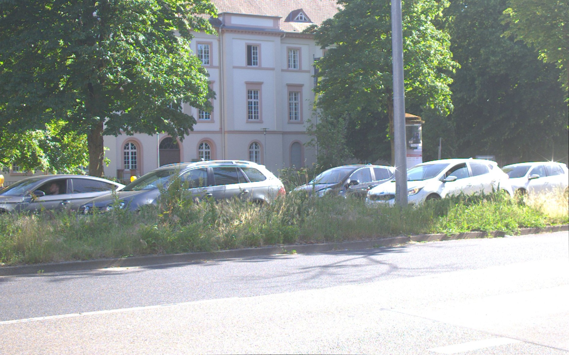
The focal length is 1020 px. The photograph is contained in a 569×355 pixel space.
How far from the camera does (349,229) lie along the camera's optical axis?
17871 millimetres

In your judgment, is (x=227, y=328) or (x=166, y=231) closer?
(x=227, y=328)

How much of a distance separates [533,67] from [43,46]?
29.2 meters

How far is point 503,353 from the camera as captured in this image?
8335 millimetres

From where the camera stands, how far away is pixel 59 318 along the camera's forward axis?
10046 millimetres

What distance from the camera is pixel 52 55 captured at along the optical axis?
42884mm

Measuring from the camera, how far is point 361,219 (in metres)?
18.0

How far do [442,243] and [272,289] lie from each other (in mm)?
7018

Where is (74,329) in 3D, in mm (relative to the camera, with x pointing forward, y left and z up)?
(9395, 1926, -1429)

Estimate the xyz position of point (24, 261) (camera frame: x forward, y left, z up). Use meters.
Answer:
(13.87, 3.52, -1.20)

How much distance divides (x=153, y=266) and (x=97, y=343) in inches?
246

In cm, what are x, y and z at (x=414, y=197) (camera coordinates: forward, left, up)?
(2010, -260, -46)

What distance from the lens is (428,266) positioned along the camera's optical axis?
48.7 feet

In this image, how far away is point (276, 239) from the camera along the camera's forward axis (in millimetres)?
16738

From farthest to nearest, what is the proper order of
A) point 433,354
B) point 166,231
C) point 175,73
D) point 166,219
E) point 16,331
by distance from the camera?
1. point 175,73
2. point 166,219
3. point 166,231
4. point 16,331
5. point 433,354

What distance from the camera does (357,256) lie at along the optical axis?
16.5m

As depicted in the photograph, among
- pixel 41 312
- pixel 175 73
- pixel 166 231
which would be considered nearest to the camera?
pixel 41 312

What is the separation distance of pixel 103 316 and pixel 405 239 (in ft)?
29.9

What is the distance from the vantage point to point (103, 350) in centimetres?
841

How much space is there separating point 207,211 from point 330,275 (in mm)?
3515

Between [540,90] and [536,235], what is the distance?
35.6 meters

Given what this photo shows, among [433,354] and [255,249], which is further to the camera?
[255,249]

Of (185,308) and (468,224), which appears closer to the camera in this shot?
(185,308)
